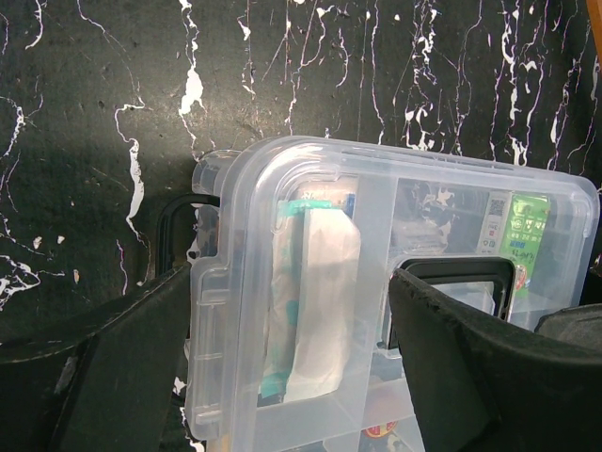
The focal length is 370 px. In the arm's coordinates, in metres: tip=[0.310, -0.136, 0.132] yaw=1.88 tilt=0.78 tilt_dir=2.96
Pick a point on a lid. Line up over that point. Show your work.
Lid: at (293, 367)
Spot straight below the gripper: (287, 273)
Gap right in the image ≈ 0.001 m
Gap up in the image ≈ -0.041 m
Image right, in the arm's axes = (cos(yaw), sin(yaw)) = (cos(1.88), sin(1.88)) = (-0.304, 0.953)
Image up, in the arm's axes = (-sin(yaw), cos(yaw)) = (-0.953, -0.304)
Move = gap right * image right + gap up * image up = 0.001 * (-0.304, 0.953) + (-0.041) * (-0.953, -0.304) = (0.039, 0.013) m
Target = tip + move = (0.310, -0.136) + (0.039, 0.013) = (0.349, -0.123) m
Length of the move = sqrt(0.039^2 + 0.013^2) = 0.041 m
Lined up to begin with (within 0.02 m)? 0.041 >= 0.02, so no
